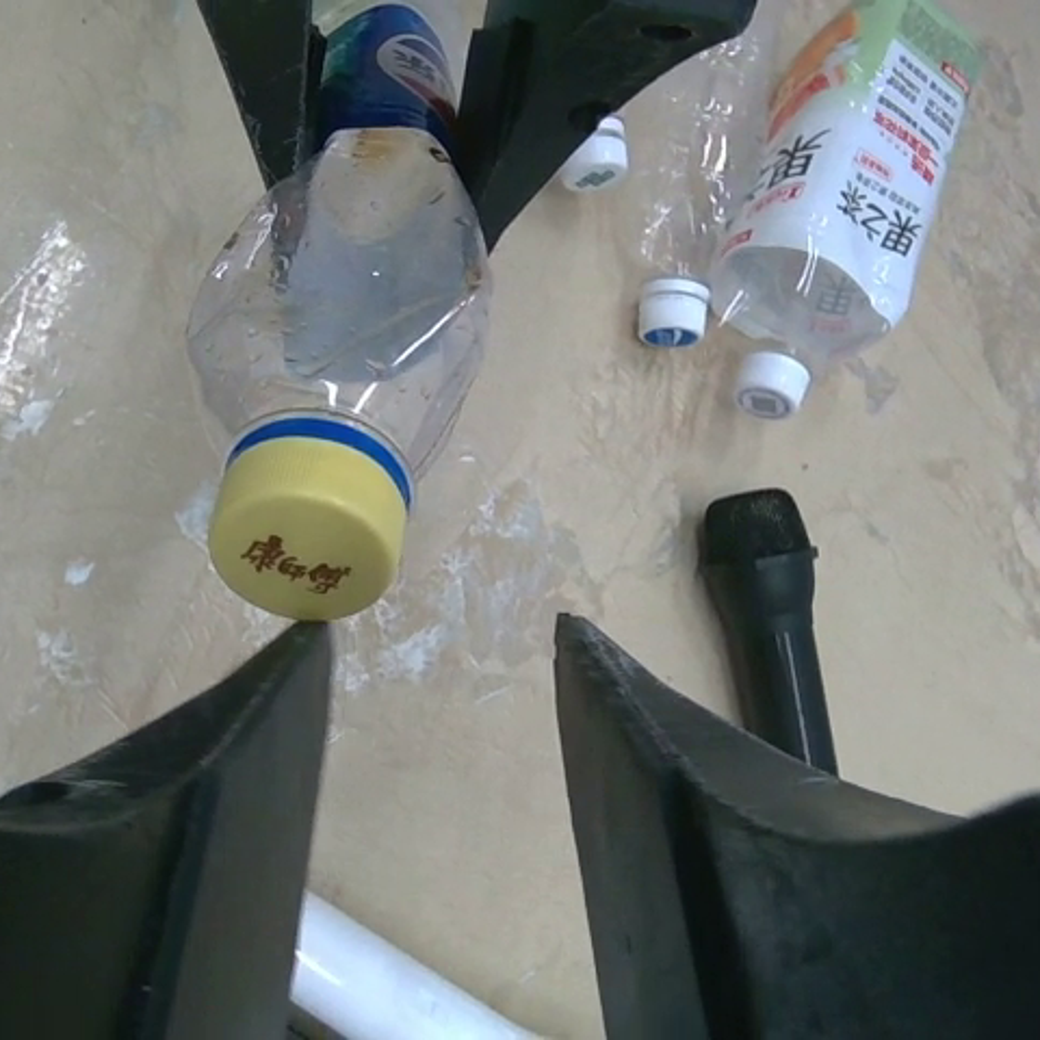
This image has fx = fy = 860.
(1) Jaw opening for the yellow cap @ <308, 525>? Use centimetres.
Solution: Around 2.8 centimetres
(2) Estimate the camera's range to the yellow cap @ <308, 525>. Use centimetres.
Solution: Around 12.4 centimetres
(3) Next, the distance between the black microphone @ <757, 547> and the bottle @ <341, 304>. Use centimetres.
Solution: Around 27.2 centimetres
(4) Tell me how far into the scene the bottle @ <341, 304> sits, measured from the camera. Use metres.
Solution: Around 0.148 metres
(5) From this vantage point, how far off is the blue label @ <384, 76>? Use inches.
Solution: Around 7.4 inches
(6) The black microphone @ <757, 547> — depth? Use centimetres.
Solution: Around 36.8 centimetres
